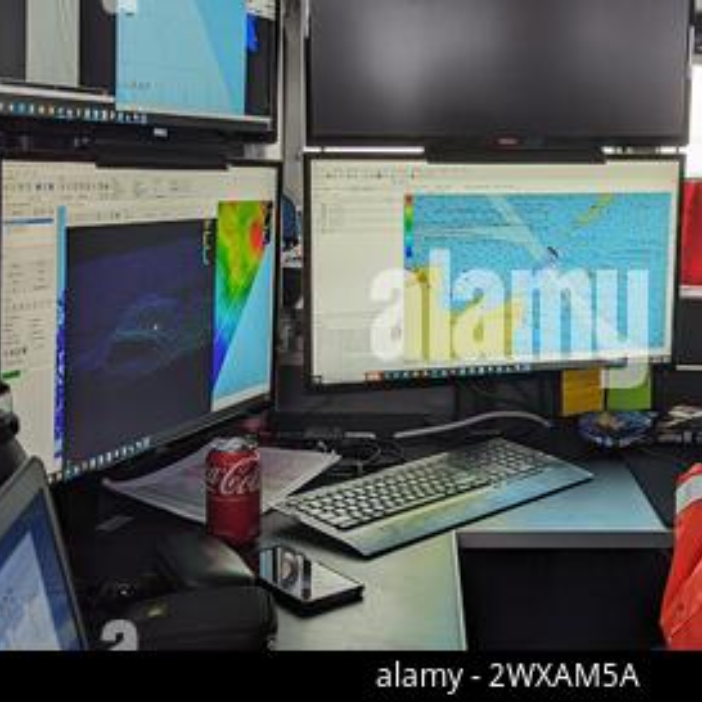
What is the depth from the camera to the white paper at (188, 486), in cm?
156.6
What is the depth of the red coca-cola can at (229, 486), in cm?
136.9
